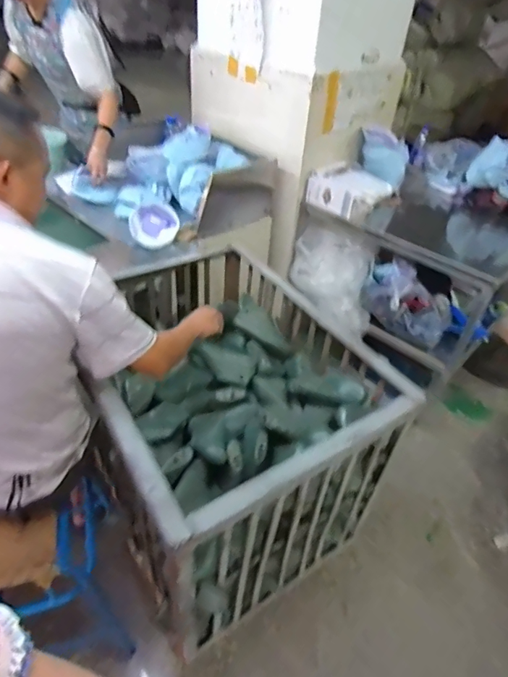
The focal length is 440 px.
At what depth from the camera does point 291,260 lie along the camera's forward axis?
1.978 m

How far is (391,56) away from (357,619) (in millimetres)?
2053

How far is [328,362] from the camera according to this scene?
1.194 meters

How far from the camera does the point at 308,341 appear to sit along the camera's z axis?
1228 mm

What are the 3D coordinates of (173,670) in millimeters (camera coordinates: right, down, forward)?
(-213, 876, 1155)

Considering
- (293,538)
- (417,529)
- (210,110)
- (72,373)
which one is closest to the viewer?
(72,373)

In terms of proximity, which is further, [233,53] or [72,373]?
[233,53]

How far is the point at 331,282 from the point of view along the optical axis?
6.083 ft

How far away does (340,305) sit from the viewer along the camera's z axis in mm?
1855

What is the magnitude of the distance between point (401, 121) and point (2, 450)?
259.3cm

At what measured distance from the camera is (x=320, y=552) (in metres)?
1.232

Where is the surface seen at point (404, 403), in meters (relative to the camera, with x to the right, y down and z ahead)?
(0.320, 0.138, 0.936)

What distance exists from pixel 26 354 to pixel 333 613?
45.70 inches

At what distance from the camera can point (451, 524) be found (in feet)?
5.121

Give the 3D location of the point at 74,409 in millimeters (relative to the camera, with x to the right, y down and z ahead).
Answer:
(-366, 145, 895)

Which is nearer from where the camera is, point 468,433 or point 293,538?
point 293,538

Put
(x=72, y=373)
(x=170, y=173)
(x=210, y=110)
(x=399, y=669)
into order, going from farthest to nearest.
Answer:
(x=210, y=110) > (x=170, y=173) > (x=399, y=669) > (x=72, y=373)

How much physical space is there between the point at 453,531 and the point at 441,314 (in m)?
0.786

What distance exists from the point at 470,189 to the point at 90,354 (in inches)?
72.78

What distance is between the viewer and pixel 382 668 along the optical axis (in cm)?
120.4

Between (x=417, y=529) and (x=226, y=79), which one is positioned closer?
(x=417, y=529)

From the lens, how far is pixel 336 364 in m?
1.183

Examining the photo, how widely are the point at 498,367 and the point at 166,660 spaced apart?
2008mm
